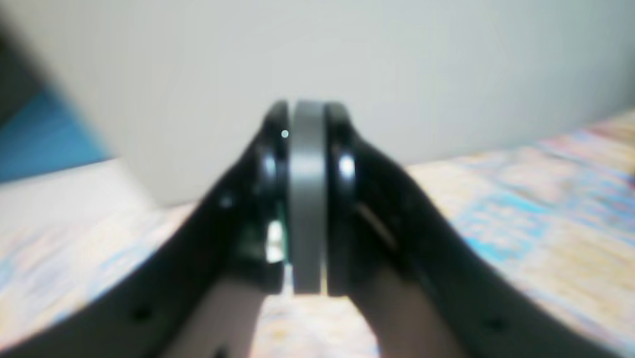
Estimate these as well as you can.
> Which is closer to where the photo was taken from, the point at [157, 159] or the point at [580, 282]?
The point at [580, 282].
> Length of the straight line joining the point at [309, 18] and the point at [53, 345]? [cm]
48.0 cm.
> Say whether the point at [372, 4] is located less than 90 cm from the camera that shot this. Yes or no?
Yes.
